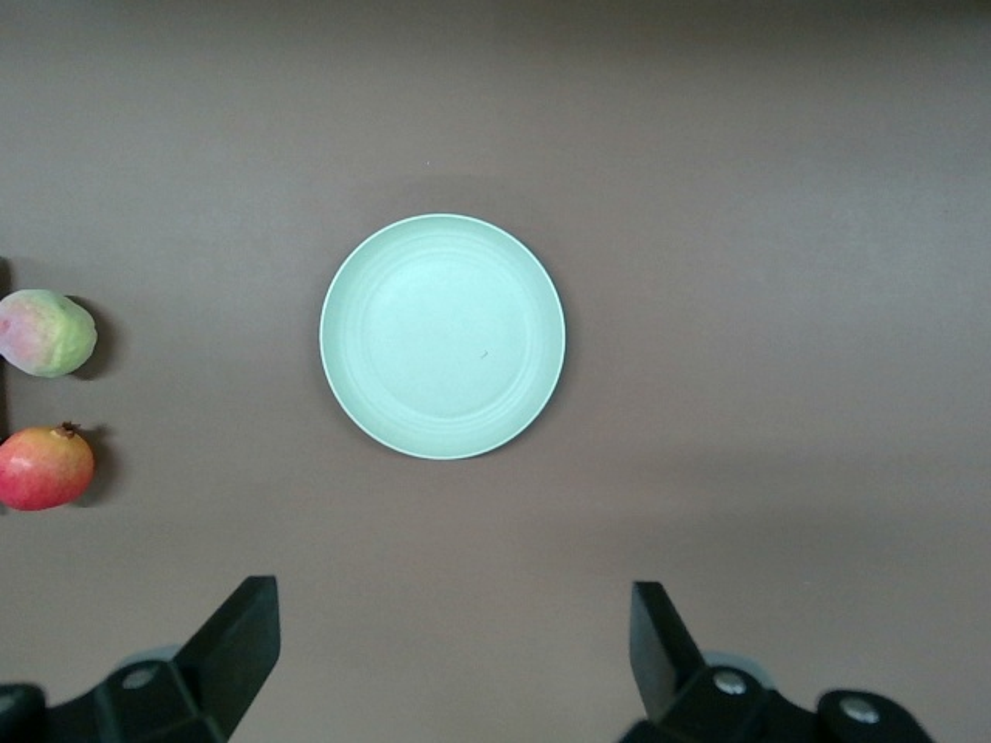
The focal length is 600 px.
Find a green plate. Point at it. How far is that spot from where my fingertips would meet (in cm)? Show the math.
Where the fingertips would meet: pixel (460, 592), depth: about 16.4 cm
Green plate: pixel (443, 338), depth: about 56.6 cm
Forward = object depth - fingertip depth = 56.6 - 16.4 = 40.2 cm
Right of the fingertips: about -4.2 cm
Down from the fingertips: about -9.3 cm
Straight-line distance = sqrt(forward^2 + right^2 + down^2) = sqrt(40.2^2 + (-4.2)^2 + (-9.3)^2) = 41.5 cm
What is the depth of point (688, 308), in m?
0.57
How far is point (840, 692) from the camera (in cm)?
9.9
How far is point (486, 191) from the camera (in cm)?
56.3
